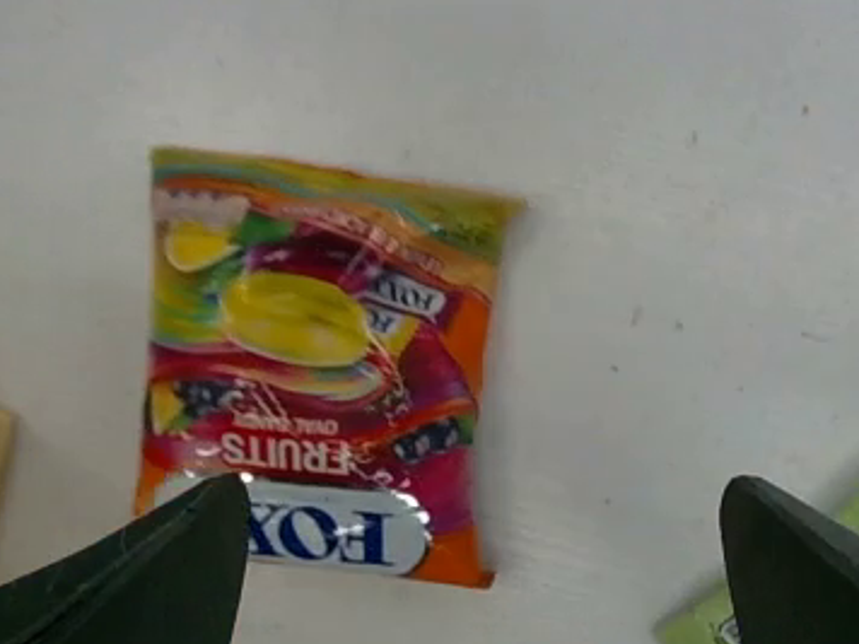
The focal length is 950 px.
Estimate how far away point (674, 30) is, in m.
0.33
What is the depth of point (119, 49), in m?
0.35
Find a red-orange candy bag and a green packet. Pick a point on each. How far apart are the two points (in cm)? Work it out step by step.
Red-orange candy bag: at (324, 297), depth ≈ 31.7 cm
Green packet: at (700, 637), depth ≈ 33.9 cm
Offset across the image ≈ 17.7 cm
Depth offset = 33.9 - 31.7 = 2.2 cm
Distance = sqrt(offset across the image^2 + depth offset^2) = sqrt(17.7^2 + 2.2^2) = 17.8 cm
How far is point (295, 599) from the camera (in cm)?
36.0
